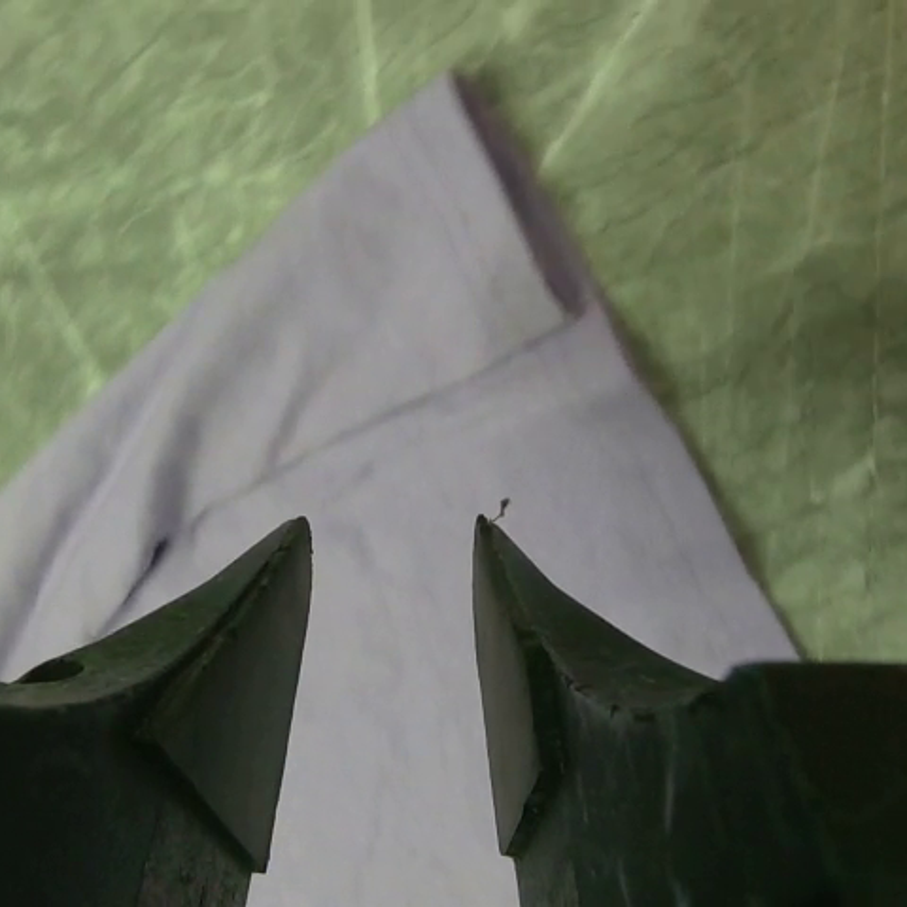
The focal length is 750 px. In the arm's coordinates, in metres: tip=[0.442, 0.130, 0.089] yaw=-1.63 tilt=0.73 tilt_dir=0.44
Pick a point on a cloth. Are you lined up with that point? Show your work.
Cloth: pixel (407, 363)
Where the gripper would land if it went straight down: (503, 455)
Error right in the picture: about -0.030 m
Error up in the picture: about 0.025 m
Picture right, in the arm's axes = (cos(yaw), sin(yaw)) = (cos(-1.63), sin(-1.63)) = (-0.059, -0.998)
Picture up, in the arm's axes = (-sin(yaw), cos(yaw)) = (0.998, -0.059)
Move = error right * picture right + error up * picture up = -0.030 * (-0.059, -0.998) + 0.025 * (0.998, -0.059) = (0.027, 0.028) m
New position = tip + move = (0.442, 0.130) + (0.027, 0.028) = (0.469, 0.158) m
Length of the move = sqrt(0.027^2 + 0.028^2) = 0.039 m
Lined up (within 0.02 m)? 0.039 >= 0.02, so no
